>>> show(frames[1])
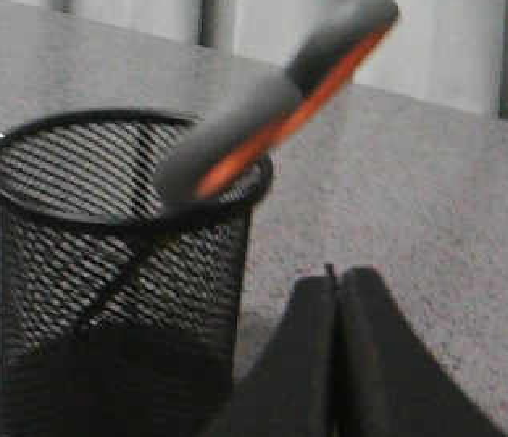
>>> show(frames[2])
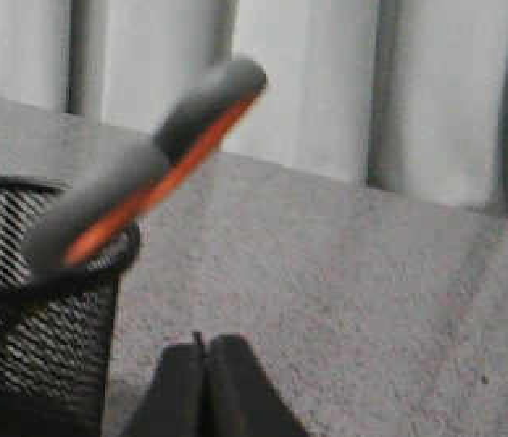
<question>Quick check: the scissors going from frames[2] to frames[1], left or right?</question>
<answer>right</answer>
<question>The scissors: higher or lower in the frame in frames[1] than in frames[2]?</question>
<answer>higher</answer>
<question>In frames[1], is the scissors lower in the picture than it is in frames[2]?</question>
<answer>no</answer>
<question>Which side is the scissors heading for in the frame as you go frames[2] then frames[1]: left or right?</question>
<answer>right</answer>
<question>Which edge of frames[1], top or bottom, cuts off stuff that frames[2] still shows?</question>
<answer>top</answer>
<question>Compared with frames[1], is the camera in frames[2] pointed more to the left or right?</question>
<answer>right</answer>
